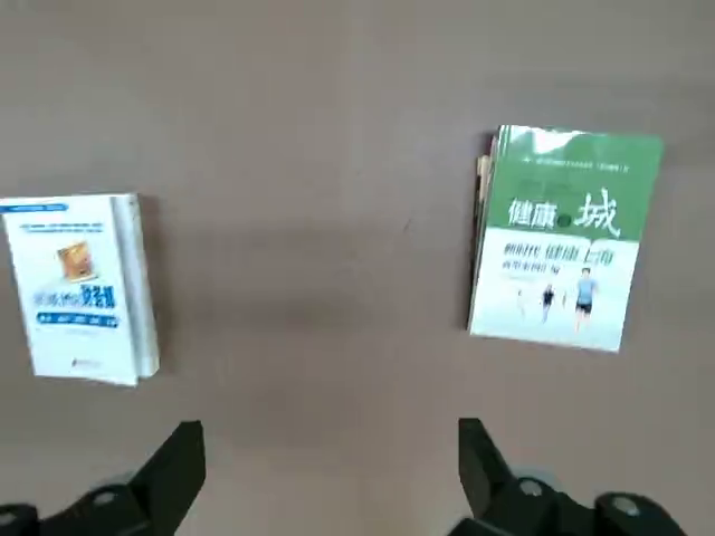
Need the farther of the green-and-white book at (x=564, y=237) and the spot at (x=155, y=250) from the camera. the spot at (x=155, y=250)
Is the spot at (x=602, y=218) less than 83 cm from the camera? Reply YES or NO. YES
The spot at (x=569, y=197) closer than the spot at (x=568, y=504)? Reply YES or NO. NO
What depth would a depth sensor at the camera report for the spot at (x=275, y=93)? approximately 51.2 cm
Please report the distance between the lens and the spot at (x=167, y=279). approximately 56.5 cm
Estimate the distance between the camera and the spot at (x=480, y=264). approximately 49.6 cm
